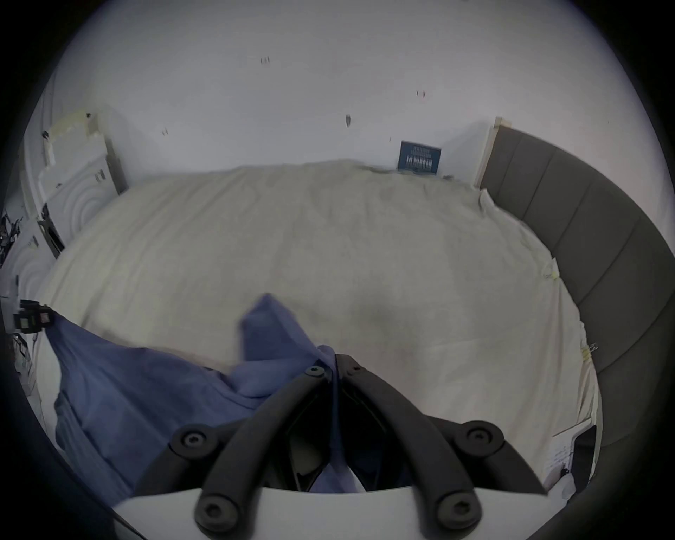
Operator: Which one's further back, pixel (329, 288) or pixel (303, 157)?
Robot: Pixel (303, 157).
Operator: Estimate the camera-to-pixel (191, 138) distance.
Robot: 0.676 m.
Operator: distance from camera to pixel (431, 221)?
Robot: 0.404 m.
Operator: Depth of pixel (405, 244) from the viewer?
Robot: 0.346 m.
